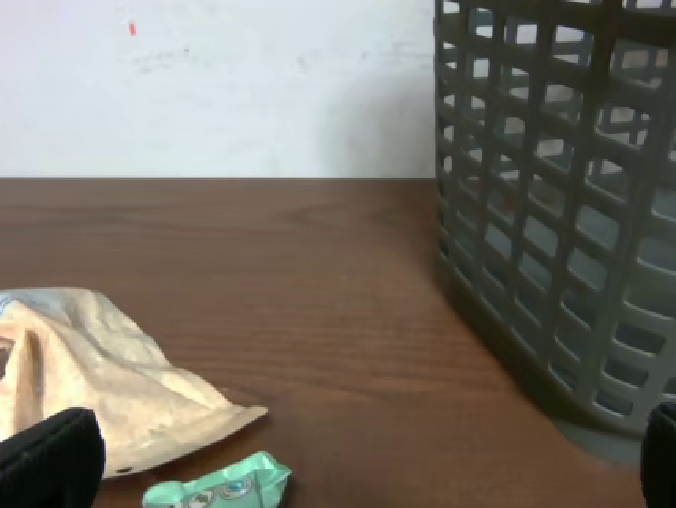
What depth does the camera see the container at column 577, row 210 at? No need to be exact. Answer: ~24 cm
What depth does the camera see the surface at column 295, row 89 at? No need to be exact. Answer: ~57 cm
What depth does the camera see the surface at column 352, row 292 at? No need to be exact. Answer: ~42 cm
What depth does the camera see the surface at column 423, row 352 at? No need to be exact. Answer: ~36 cm
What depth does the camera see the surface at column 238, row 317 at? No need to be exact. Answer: ~39 cm
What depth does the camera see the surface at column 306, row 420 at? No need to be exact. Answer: ~31 cm
